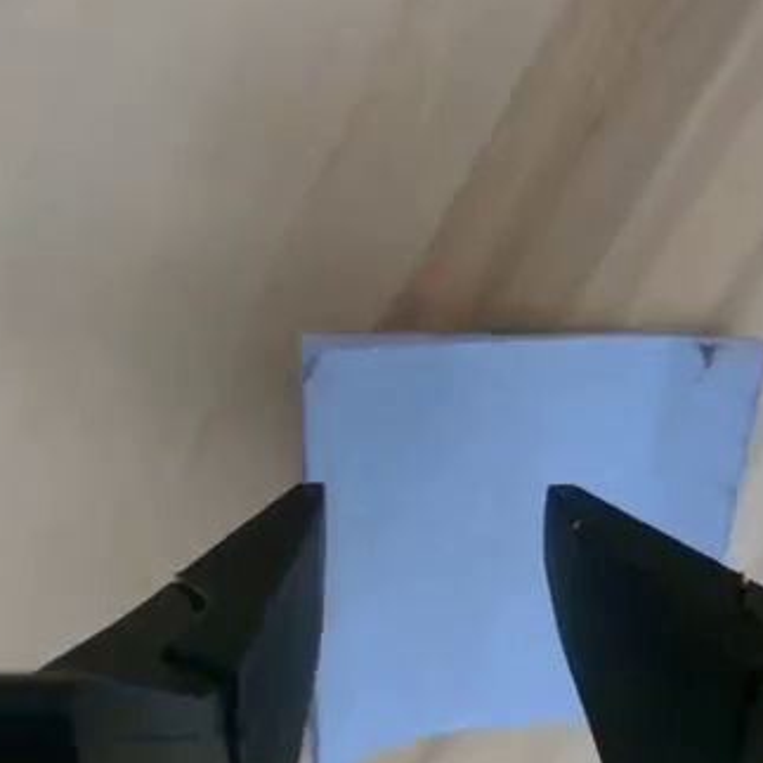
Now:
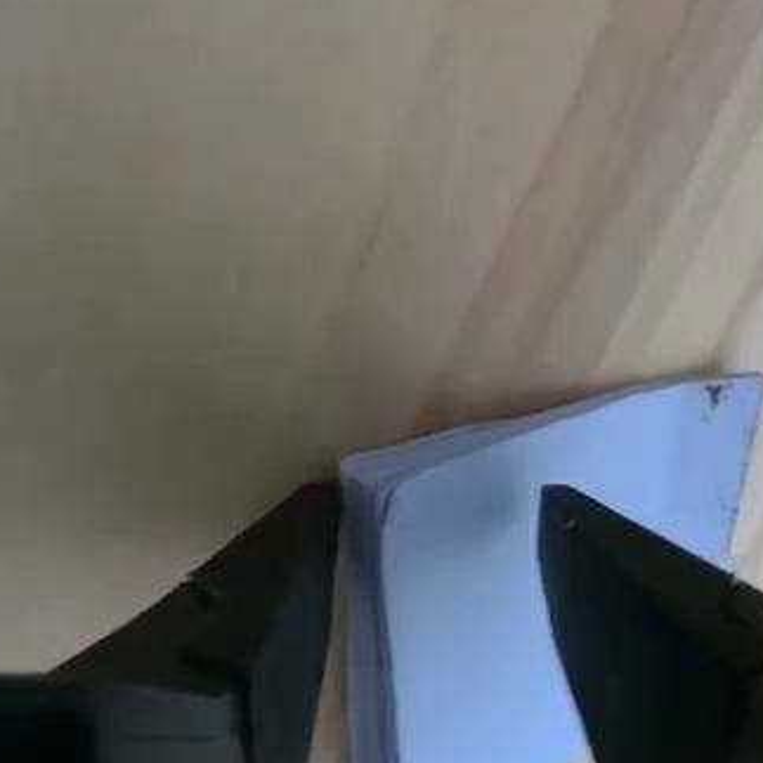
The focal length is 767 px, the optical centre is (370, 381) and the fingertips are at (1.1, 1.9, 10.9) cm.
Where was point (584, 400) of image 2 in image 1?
[560, 331]
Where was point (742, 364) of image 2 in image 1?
[747, 330]
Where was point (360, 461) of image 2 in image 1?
[326, 340]
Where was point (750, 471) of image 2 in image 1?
[752, 441]
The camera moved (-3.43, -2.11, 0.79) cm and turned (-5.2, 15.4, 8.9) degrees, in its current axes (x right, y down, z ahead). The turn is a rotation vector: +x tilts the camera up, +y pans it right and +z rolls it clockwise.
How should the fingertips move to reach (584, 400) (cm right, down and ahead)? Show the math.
Match in image 1: (560, 331)
Lens distortion: small
Without the rotation = (560, 331) rotated by (5.2, -15.4, -8.9) degrees = (337, 250)
Disparity in x = 337 - 584 = -247 px
Pixels from centre = 337 - 370 = -33 px
Depth = (focal length * move right - pixels from centre * move ahead) / disparity = (767 * (-3.43) - (-33) * 0.79) / (-247) = (-2630.81 - (-26.07)) / (-247) = -2604.74 / (-247) = 10.5 cm
Right of the camera = (x - centre x) * depth / focal length = (584 - 370) * 10.5 / 767 = 2.9 cm
Down from the camera = (y - centre y) * depth / focal length = (400 - 381) * 10.5 / 767 = 0.3 cm
Offset = (right, down, depth) - fingertips = (2.9, 0.3, 10.5) - (1.1, 1.9, 10.9) = (1.8, -1.6, -0.4) cm
Would the fingertips close on that exact spot? maybe
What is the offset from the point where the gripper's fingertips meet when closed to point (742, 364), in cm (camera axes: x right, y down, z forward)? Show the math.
Match in image 1: (747, 330)
Lens distortion: small
Without the rotation = (747, 330) rotated by (5.2, -15.4, -8.9) degrees = (503, 228)
Disparity in x = 503 - 742 = -239 px
Pixels from centre = 503 - 370 = 133 px
Depth = (focal length * move right - pixels from centre * move ahead) / disparity = (767 * (-3.43) - 133 * 0.79) / (-239) = (-2630.81 - 105.07) / (-239) = -2735.88 / (-239) = 11.4 cm
Right of the camera = (x - centre x) * depth / focal length = (742 - 370) * 11.4 / 767 = 5.5 cm
Down from the camera = (y - centre y) * depth / focal length = (364 - 381) * 11.4 / 767 = -0.3 cm
Offset = (right, down, depth) - fingertips = (5.5, -0.3, 11.4) - (1.1, 1.9, 10.9) = (4.4, -2.2, 0.5) cm
Would the fingertips close on that exact spot? maybe
